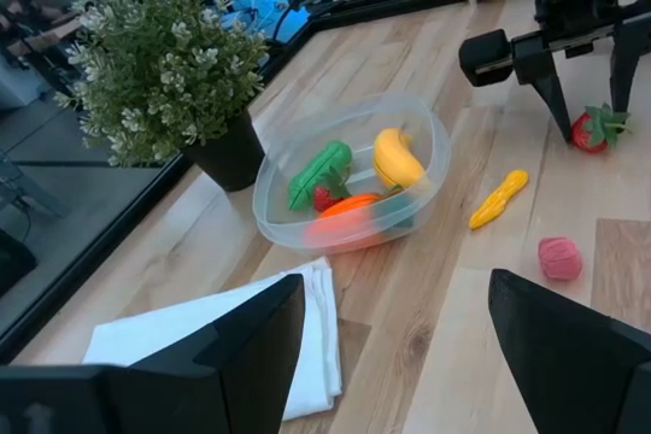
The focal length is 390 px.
If the left and right halves of the photo were swapped, would the yellow banana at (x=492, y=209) end up in the left half?
(a) yes
(b) no
=> a
Sharing only one half of the picture, right or left, which half would mostly leave out the yellow banana?
(a) right
(b) left
=> b
